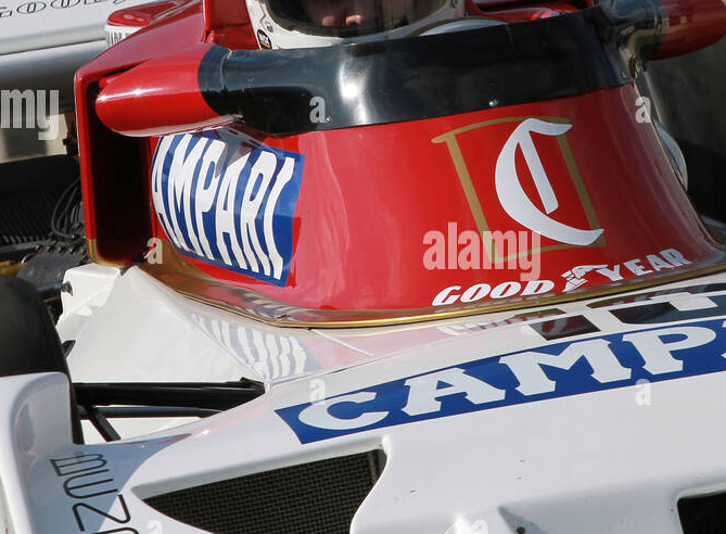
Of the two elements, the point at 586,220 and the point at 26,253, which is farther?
the point at 26,253

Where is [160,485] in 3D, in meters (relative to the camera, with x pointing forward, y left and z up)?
(3.32, 0.31, -0.33)

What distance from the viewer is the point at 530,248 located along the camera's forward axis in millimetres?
4072

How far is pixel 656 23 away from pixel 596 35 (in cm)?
24

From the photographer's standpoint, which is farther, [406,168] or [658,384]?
[406,168]

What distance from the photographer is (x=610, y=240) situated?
4131 millimetres

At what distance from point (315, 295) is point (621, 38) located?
84cm

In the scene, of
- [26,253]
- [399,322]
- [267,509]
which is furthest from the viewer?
[26,253]

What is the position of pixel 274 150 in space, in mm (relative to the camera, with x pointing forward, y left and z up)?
(4442, 179, 235)

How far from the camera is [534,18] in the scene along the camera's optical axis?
4329 millimetres

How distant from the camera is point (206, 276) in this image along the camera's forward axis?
4.80m

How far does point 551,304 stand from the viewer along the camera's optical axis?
13.1 ft

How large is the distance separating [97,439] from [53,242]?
4.22ft

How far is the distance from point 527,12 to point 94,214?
112 cm

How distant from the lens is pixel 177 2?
5702 mm

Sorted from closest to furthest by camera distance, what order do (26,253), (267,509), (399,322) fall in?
(267,509), (399,322), (26,253)

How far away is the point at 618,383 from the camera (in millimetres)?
3407

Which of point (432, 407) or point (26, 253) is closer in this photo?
point (432, 407)

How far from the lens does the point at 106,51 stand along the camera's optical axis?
5.27m

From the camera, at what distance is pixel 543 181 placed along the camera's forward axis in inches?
163

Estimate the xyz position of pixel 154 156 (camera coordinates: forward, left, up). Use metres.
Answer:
(5.11, 0.48, 0.25)

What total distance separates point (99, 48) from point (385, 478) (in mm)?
2882

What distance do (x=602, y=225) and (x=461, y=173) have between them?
0.28 m
